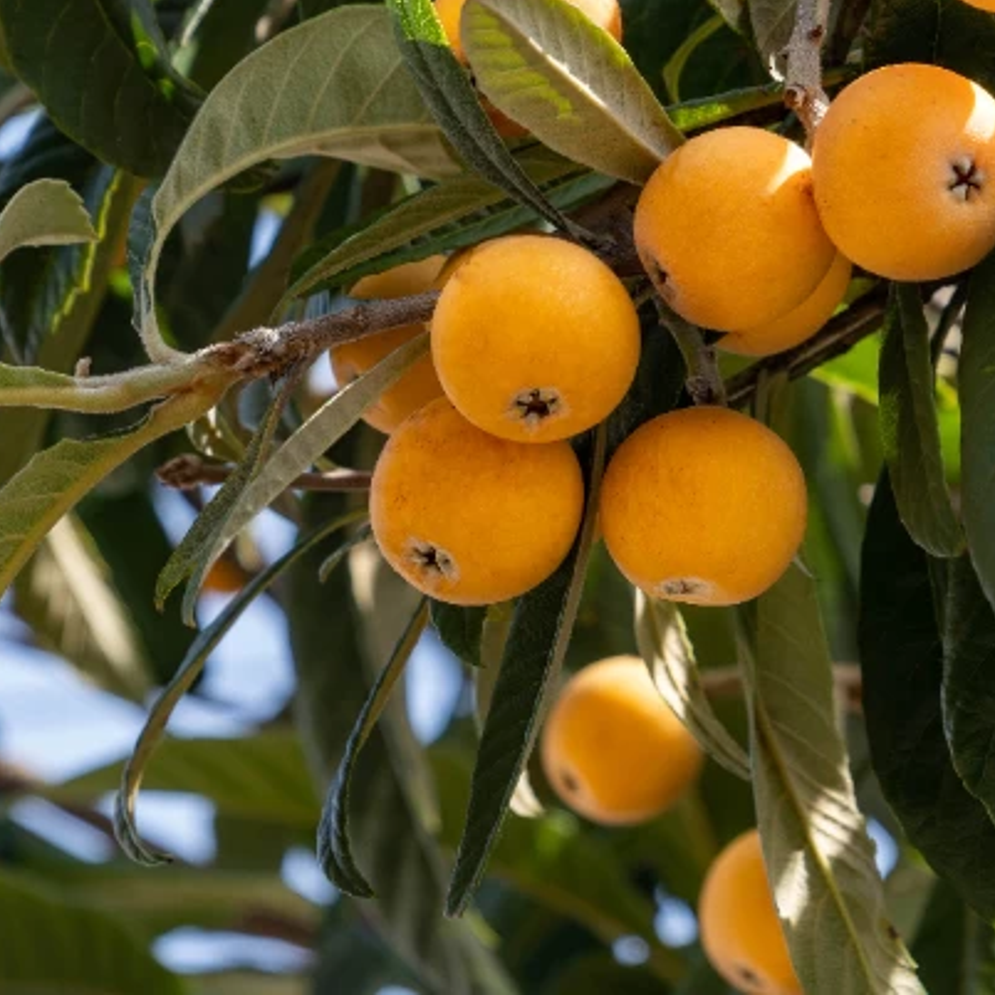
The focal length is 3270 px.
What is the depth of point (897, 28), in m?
0.665
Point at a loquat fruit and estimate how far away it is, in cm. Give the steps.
Position in the image: (917, 172)
Edge pixels: (907, 63), (924, 278)
Apparent size = √((924 − 907)² + (278 − 63)²) = 216 px
Physical size ≈ 4.0 cm
Depth = focal length × physical size ÷ apparent size = 3270 × 4.0 ÷ 216 = 60.6 cm
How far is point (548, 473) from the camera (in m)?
0.652
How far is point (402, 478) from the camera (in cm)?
64.9
